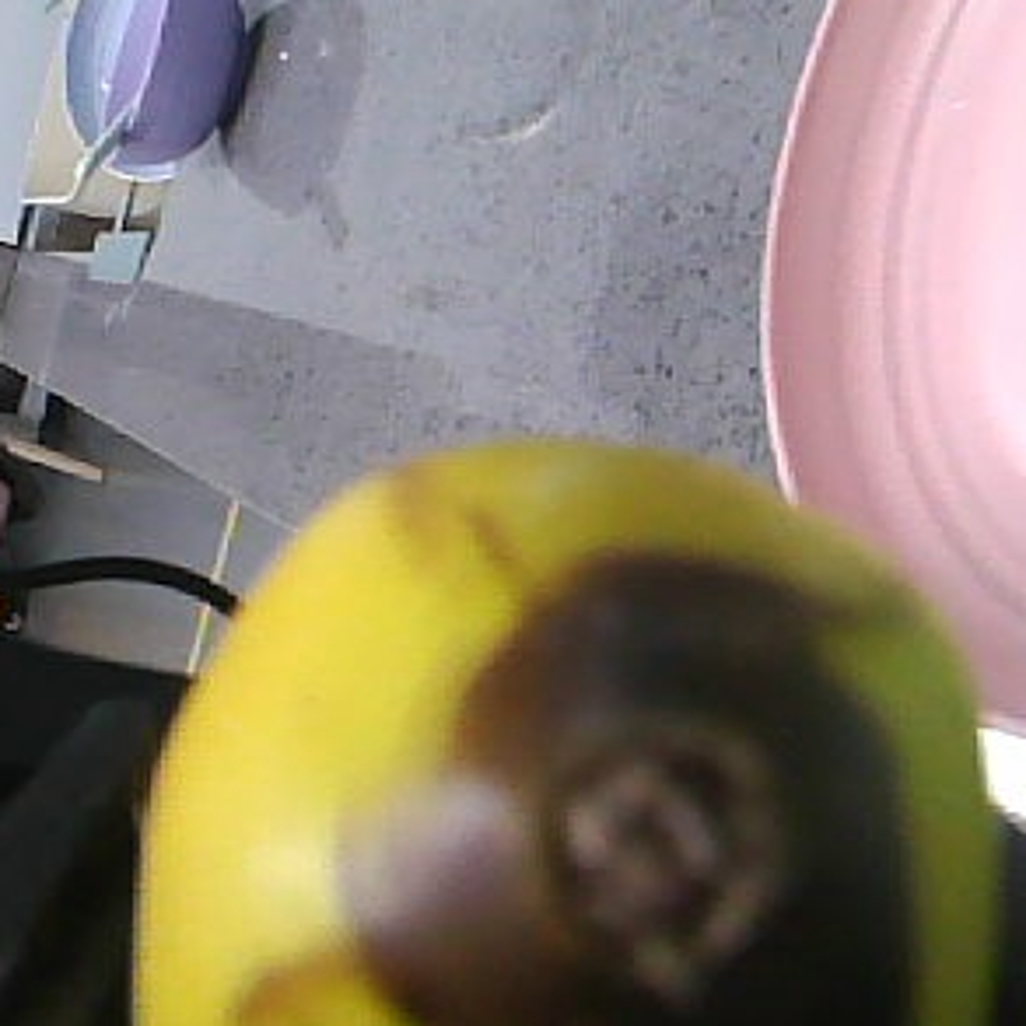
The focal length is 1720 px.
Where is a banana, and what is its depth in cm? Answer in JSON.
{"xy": [572, 866], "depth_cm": 6.9}
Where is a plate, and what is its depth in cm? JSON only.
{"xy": [992, 355], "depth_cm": 31.1}
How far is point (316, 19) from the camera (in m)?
0.834
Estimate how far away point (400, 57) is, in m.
0.695
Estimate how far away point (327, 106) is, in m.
0.775
